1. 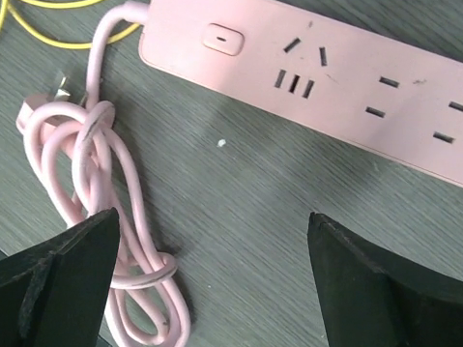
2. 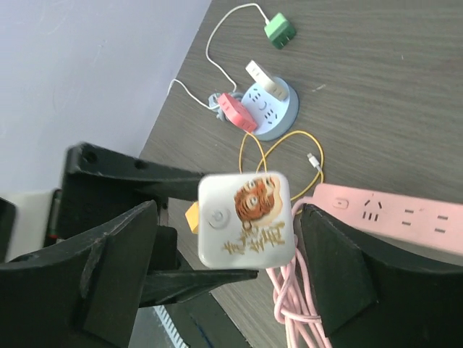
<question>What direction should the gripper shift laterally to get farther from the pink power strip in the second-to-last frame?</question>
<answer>left</answer>
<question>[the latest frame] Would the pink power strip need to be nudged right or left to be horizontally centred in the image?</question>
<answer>left</answer>
